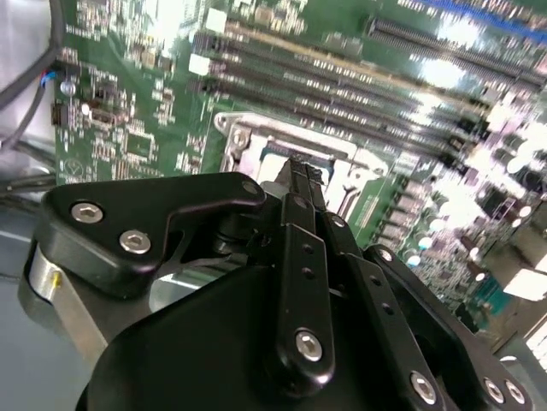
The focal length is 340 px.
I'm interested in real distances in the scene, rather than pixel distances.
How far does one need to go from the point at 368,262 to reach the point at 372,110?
4.16 inches

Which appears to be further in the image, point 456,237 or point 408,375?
point 456,237

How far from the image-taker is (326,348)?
0.210 feet

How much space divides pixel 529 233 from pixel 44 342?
0.28 metres

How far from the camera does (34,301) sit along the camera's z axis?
77 mm

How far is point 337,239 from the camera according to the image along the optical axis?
11.2cm

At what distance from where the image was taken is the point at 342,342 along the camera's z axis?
7.7 centimetres

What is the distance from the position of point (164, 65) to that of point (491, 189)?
0.649ft

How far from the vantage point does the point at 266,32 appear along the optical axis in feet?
0.54

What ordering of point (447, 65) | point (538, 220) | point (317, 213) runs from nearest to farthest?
point (317, 213)
point (447, 65)
point (538, 220)

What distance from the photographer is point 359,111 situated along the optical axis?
0.18m

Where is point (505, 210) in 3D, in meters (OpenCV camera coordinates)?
(0.133, 0.004, 0.192)

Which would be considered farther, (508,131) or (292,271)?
(508,131)

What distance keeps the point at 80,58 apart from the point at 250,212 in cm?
14.4

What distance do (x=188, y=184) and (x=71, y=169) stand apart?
155 mm

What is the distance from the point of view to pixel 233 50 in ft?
0.55

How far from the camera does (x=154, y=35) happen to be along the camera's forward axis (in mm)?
172

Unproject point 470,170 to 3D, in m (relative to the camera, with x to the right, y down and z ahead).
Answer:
(0.103, -0.017, 0.174)

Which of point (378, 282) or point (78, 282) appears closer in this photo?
point (78, 282)

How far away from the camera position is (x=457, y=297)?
23.8cm

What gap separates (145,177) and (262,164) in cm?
7.6

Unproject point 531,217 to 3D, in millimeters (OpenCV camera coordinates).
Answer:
(157, 8, 203)

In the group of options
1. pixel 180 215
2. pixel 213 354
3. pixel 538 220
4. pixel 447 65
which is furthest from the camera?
pixel 538 220
